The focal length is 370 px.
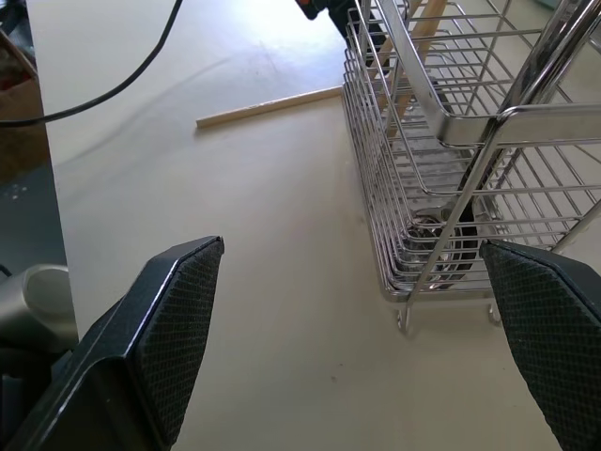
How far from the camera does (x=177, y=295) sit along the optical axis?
0.231 ft

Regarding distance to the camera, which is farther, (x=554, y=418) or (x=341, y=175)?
(x=341, y=175)

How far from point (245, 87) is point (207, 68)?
58 mm

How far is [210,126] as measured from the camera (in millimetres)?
333

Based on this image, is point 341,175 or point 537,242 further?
point 341,175

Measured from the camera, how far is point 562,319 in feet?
0.225

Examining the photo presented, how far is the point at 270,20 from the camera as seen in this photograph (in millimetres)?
452

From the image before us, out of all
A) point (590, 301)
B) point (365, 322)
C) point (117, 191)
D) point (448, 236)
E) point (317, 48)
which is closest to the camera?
point (590, 301)

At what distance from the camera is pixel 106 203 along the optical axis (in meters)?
0.283

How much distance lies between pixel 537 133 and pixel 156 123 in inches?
12.18

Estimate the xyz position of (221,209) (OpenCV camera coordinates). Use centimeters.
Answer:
(-5.5, -1.2, 27.5)

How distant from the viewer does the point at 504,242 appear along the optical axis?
0.315 ft

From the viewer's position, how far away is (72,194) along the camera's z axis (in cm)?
29.1

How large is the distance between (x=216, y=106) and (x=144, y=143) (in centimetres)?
7.6

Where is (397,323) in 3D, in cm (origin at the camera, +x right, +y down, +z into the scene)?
(6.0, 5.7, 21.6)

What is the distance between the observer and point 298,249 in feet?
0.822

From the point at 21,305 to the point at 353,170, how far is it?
0.321 m
